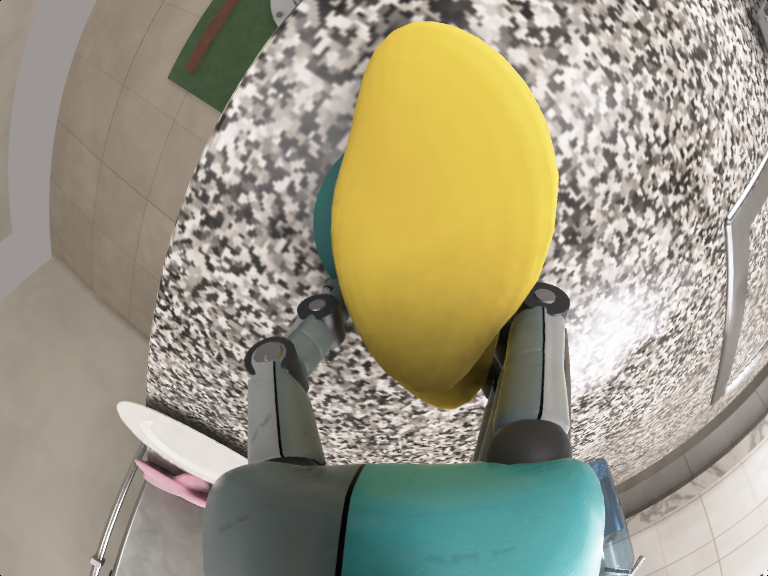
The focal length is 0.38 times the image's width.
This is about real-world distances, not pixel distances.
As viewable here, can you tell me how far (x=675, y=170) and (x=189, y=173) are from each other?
1351mm

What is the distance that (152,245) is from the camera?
3.712 ft

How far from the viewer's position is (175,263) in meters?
0.134

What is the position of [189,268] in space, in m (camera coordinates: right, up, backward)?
(-0.108, 0.011, -0.135)

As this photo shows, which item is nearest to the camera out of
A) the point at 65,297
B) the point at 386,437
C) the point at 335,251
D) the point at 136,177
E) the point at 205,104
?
the point at 335,251

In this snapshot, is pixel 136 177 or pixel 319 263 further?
pixel 136 177

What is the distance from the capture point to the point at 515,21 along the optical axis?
2.68 inches

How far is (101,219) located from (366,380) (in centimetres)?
185.9

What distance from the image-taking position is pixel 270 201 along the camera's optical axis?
0.115 metres

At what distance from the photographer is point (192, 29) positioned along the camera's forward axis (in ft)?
1.979

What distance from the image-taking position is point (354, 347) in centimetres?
16.0

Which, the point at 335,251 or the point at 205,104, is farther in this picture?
the point at 205,104

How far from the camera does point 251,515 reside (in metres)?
0.028

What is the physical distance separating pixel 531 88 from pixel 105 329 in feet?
7.649

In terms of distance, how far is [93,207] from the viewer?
0.997 metres

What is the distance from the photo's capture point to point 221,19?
591 millimetres

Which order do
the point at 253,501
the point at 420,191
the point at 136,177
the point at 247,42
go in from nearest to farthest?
the point at 253,501
the point at 420,191
the point at 247,42
the point at 136,177

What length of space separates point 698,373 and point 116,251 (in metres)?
2.178

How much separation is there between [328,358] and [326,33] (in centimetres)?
16.4

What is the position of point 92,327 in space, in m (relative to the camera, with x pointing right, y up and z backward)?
(-1.967, -0.266, -1.224)

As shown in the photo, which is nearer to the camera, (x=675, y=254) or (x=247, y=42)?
(x=675, y=254)

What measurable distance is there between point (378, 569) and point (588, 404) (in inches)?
10.34

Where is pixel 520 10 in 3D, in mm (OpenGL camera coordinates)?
(52, 106, -65)
